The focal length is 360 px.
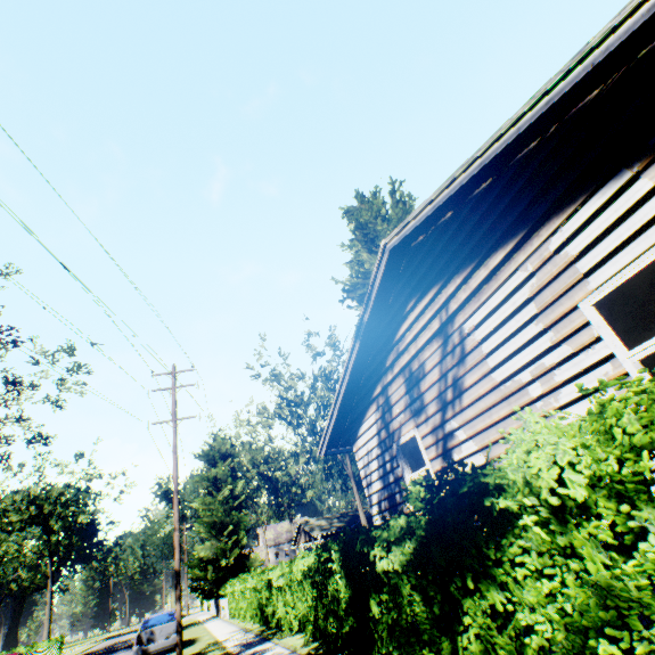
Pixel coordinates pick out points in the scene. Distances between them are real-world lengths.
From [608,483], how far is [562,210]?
340 cm

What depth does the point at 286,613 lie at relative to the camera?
12.2m

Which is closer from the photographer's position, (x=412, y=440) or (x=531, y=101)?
(x=531, y=101)

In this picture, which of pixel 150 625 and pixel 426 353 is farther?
pixel 150 625

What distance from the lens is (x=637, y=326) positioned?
295 inches

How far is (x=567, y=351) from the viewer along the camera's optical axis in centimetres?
453

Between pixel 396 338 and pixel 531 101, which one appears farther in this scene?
pixel 396 338

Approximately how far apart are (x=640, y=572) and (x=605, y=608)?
0.48 meters

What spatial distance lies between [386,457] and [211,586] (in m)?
31.8

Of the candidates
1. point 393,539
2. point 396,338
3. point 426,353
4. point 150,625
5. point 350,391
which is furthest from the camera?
point 150,625

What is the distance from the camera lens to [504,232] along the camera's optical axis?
538 centimetres

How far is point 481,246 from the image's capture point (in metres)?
5.78

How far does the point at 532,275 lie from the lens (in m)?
4.96

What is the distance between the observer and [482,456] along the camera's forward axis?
580 cm

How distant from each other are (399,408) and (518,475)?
191 inches

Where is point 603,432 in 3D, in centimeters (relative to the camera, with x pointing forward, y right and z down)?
(266, 202, 77)

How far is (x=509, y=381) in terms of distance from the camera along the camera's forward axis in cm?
531

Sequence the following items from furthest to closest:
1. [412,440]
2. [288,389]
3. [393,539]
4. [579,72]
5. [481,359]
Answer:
[288,389] > [412,440] > [481,359] > [393,539] > [579,72]

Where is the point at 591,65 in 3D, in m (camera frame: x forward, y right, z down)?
(3.76, 2.67, -2.64)

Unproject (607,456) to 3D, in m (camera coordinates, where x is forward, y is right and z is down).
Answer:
(2.62, 2.02, 0.93)

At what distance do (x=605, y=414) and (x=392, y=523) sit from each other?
3319 mm

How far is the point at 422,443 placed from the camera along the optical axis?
7.22 meters

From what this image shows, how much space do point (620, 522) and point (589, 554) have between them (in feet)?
1.08
